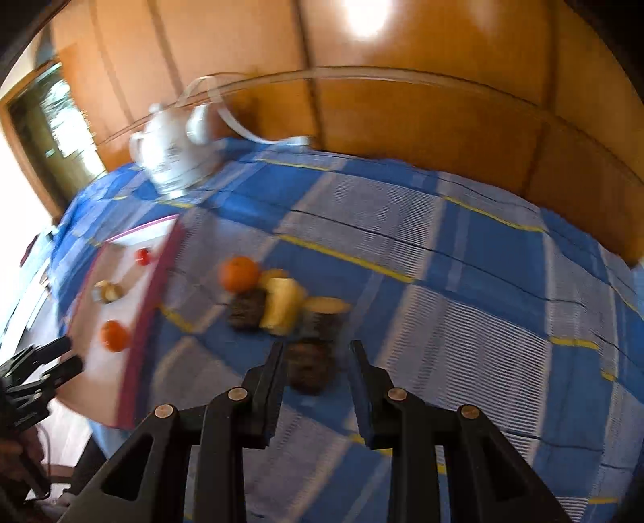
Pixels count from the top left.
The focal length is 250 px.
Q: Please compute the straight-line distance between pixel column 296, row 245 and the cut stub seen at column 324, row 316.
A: 0.117 meters
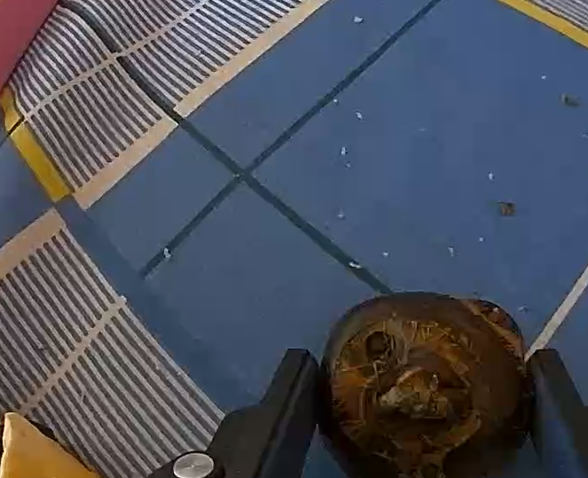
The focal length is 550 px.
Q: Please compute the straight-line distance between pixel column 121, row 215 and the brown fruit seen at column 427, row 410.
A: 0.110 meters
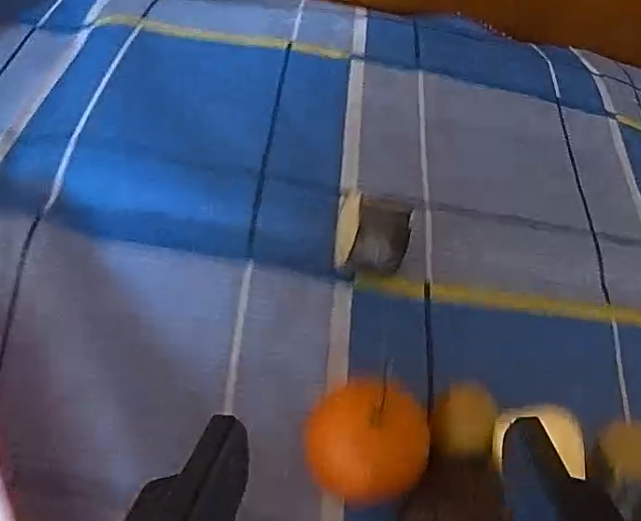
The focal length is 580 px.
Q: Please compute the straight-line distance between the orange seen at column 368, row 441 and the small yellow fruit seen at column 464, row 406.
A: 0.043 meters
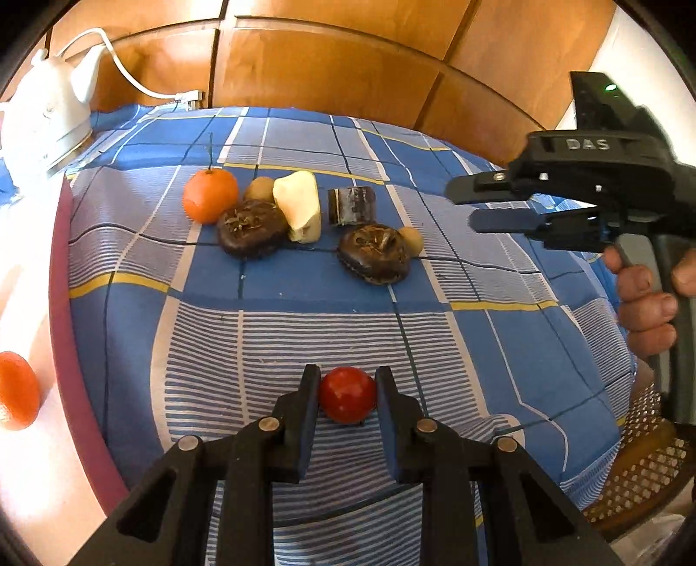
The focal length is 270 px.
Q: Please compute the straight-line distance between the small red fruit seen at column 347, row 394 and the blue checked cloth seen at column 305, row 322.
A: 0.052 meters
